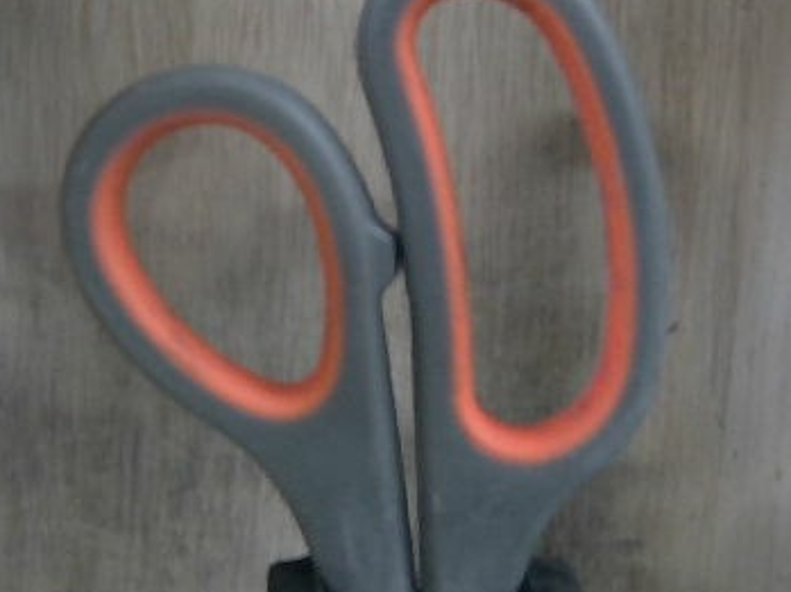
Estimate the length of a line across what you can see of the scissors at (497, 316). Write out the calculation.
Real span ≈ 7.1 cm
Opposite edges: (257, 462), (665, 216)
Apparent span = sqrt((665 - 257)^2 + (462 - 216)^2) = 476 px
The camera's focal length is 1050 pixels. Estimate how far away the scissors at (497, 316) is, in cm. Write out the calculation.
Distance from the camera = focal length * real span / apparent span = 1050 * 7.1 / 476 = 15.7 cm
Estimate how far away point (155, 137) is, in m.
0.14
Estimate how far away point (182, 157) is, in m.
0.19
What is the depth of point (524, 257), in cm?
19.1
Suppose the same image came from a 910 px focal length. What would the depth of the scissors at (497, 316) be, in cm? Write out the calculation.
Distance from the camera = focal length * real span / apparent span = 910 * 7.1 / 476 = 13.6 cm
